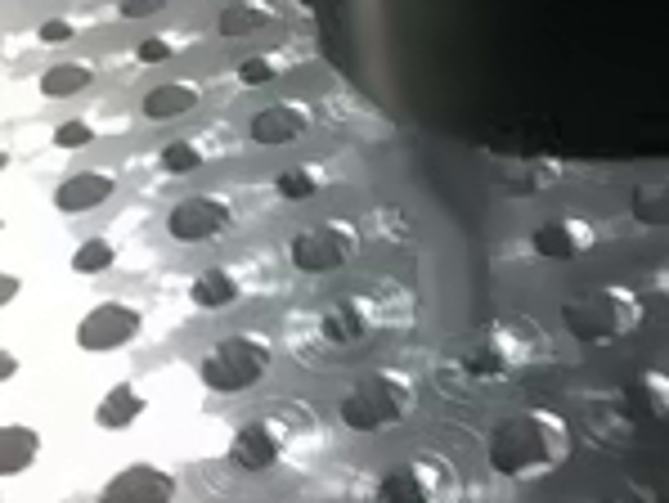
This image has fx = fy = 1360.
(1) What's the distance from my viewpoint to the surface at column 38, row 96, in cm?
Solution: I'd estimate 22.5 centimetres.
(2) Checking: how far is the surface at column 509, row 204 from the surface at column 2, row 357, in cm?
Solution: About 6.8 centimetres apart.
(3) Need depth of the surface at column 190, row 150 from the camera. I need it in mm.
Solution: It's roughly 205 millimetres from the lens.
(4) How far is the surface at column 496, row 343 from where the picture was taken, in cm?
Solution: It's about 16.3 centimetres away.
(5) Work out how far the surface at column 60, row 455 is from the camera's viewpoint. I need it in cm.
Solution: Approximately 17.2 centimetres.
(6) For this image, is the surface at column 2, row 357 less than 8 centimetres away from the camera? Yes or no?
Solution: No.
